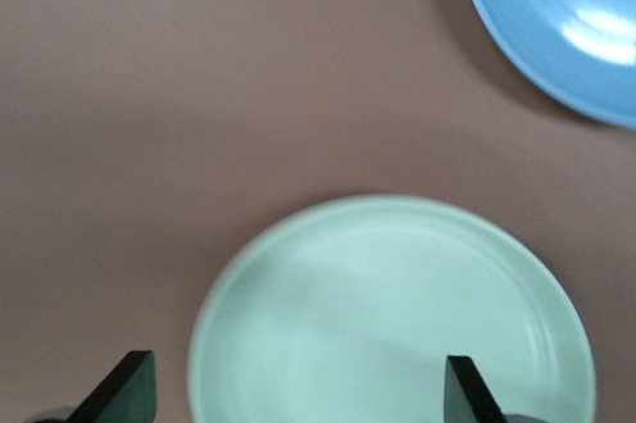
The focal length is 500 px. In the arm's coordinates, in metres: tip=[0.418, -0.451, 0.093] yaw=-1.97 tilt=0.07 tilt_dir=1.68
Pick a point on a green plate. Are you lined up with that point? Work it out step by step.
Green plate: at (326, 330)
Where the gripper would land: (324, 287)
Gap right in the image: about 0.000 m
Gap up in the image: about -0.024 m
Image right, in the arm's axes = (cos(yaw), sin(yaw)) = (cos(-1.97), sin(-1.97)) = (-0.389, -0.921)
Image up, in the arm's axes = (-sin(yaw), cos(yaw)) = (0.921, -0.389)
Move = gap right * image right + gap up * image up = 0.000 * (-0.389, -0.921) + (-0.024) * (0.921, -0.389) = (-0.022, 0.009) m
Target = tip + move = (0.418, -0.451) + (-0.022, 0.009) = (0.396, -0.442) m
Distance to move = sqrt((-0.022)^2 + 0.009^2) = 0.024 m
Lined up (within 0.02 m)? 0.024 >= 0.02, so no
